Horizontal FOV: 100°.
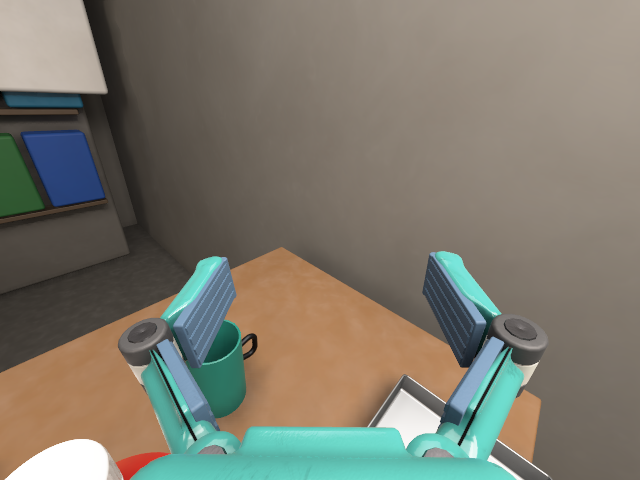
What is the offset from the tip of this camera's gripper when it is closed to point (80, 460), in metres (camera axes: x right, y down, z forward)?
(-0.092, 0.065, -0.036)

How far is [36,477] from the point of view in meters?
0.095

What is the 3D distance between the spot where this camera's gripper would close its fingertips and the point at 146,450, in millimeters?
361

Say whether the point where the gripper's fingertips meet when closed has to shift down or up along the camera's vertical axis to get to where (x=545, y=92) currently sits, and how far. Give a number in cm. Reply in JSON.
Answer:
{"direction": "up", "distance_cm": 24.0}

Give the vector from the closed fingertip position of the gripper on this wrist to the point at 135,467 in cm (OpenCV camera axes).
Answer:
(-9.8, 9.9, 0.2)

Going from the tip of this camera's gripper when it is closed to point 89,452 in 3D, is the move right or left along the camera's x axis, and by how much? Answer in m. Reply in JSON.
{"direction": "left", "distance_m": 0.091}

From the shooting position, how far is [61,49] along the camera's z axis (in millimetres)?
1260

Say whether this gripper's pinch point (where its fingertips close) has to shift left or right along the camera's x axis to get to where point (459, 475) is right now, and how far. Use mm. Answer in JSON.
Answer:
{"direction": "right", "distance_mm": 19}

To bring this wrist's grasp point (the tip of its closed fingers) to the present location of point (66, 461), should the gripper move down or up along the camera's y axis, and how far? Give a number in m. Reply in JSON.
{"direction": "down", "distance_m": 0.065}

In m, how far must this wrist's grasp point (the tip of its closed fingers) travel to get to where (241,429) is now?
0.324

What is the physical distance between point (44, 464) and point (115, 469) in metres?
0.023

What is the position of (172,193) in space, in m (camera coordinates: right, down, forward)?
(-0.867, -0.273, 1.580)

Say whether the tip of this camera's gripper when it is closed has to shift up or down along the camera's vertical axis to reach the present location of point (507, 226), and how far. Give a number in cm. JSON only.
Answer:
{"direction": "up", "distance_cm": 4.2}

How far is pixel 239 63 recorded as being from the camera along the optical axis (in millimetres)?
836

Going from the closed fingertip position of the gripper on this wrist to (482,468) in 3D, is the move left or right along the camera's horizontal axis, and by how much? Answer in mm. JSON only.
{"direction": "right", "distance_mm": 24}

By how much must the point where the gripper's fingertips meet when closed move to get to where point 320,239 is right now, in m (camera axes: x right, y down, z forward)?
(-0.002, -0.019, 0.715)

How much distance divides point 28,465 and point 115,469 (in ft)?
0.092

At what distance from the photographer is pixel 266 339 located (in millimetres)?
467

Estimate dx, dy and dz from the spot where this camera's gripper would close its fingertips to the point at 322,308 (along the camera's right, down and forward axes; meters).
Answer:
(0.001, 0.121, 0.408)

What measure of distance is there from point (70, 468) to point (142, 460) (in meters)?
0.063
